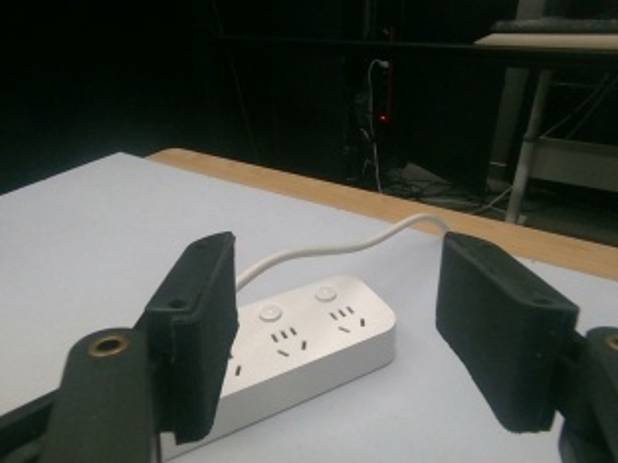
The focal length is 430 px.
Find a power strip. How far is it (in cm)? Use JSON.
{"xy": [315, 339], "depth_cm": 26.8}
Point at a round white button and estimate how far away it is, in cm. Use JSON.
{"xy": [272, 311], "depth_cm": 29.0}
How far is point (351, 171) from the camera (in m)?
2.085
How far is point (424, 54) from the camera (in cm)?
111.5
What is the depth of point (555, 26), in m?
1.206
